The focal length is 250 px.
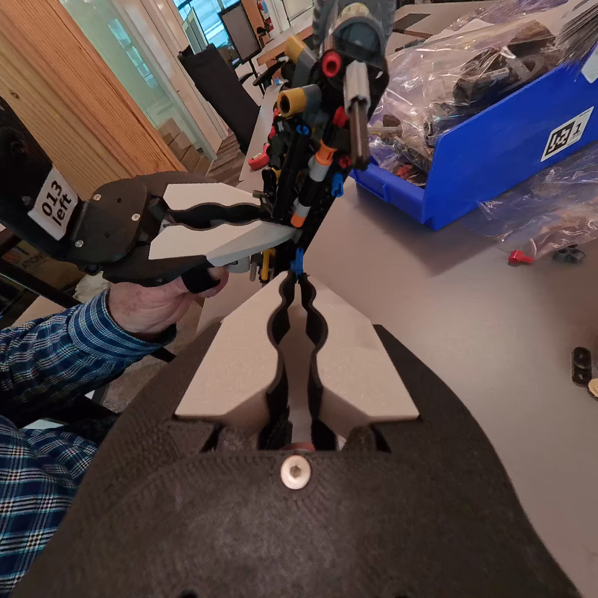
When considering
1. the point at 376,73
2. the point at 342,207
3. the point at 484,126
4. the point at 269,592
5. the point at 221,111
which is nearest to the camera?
the point at 269,592

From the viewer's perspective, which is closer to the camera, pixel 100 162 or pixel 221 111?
pixel 100 162

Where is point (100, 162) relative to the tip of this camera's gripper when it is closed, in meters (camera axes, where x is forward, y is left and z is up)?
(0.330, 0.381, 0.248)

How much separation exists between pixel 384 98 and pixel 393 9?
0.871ft

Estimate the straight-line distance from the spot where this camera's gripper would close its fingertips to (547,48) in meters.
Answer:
0.27

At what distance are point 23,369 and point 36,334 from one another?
0.04 meters

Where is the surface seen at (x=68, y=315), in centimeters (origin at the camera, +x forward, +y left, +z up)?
(26.3, 24.1, -1.7)

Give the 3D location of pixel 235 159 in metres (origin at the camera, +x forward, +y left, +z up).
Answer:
(3.515, 0.892, 1.948)

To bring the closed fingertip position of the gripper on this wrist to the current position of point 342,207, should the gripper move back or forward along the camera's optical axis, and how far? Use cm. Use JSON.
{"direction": "forward", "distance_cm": 21.8}

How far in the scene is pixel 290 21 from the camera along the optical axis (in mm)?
4839

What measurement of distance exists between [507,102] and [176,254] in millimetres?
265

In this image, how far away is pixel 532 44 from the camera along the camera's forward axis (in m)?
0.20

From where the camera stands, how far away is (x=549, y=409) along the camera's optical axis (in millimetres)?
152

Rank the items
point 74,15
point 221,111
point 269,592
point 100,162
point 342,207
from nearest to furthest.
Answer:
point 269,592
point 342,207
point 100,162
point 221,111
point 74,15

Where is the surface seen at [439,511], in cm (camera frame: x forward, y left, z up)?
(4.4, -2.5, -3.8)

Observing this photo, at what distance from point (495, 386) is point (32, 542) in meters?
0.33

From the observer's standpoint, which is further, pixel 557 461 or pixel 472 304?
pixel 472 304

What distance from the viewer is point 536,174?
25.8 cm

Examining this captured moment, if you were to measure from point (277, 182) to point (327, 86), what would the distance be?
47 mm

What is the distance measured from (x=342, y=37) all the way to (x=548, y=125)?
260 millimetres

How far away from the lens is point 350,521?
0.04 metres

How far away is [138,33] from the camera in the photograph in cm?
308.3

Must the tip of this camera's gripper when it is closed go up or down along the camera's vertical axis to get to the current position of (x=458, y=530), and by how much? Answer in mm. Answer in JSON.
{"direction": "down", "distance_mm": 54}

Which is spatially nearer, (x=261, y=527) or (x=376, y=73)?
(x=261, y=527)

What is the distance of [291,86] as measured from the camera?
0.11 meters

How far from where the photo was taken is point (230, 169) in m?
3.38

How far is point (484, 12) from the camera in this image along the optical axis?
0.929 ft
